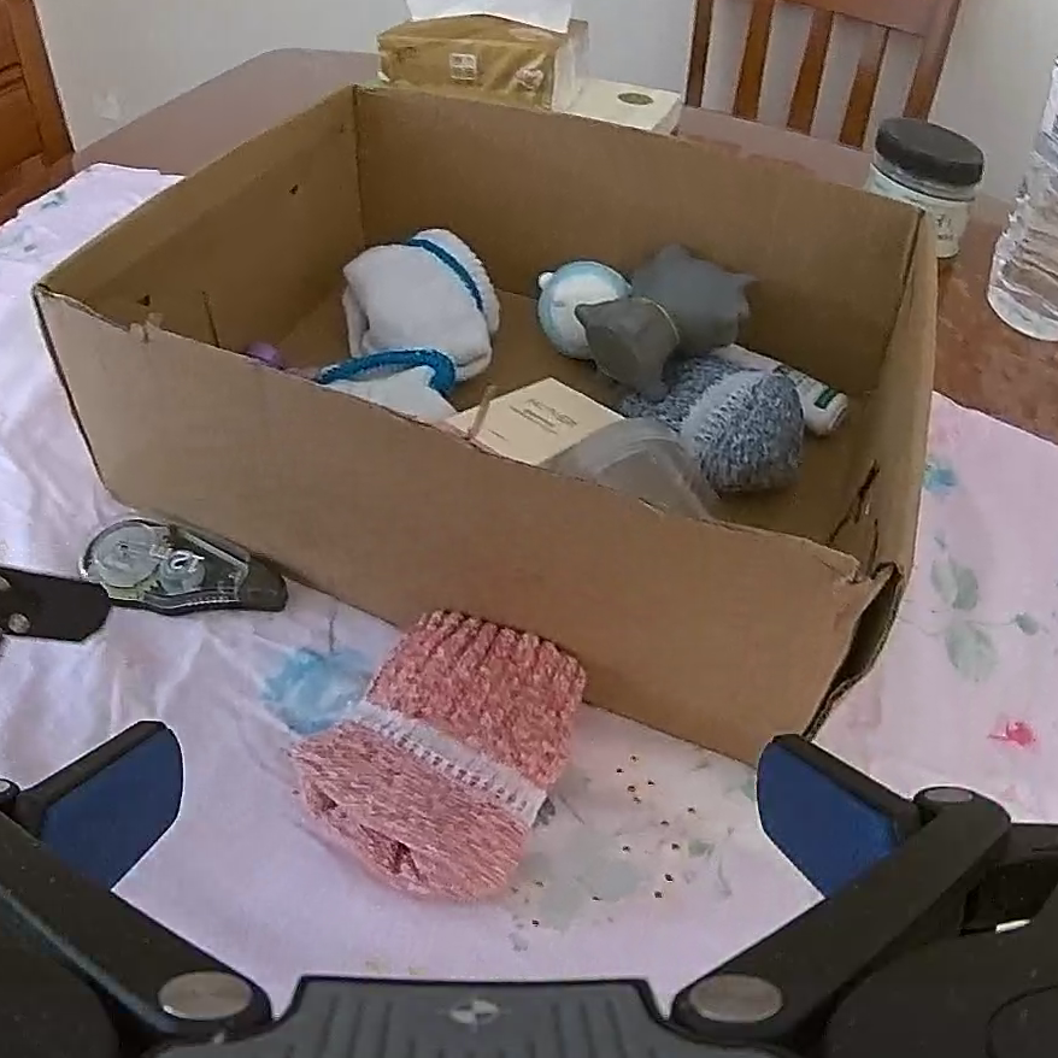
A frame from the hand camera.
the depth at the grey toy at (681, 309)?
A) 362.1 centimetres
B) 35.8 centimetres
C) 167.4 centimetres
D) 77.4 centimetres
B
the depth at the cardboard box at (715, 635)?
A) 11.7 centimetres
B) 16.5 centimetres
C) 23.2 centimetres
C
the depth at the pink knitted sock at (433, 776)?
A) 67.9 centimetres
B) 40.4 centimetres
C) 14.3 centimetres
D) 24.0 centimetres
D
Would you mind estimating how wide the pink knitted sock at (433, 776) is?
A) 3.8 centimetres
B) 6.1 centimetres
B
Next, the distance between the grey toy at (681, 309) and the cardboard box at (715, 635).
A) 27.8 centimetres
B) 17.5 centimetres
B
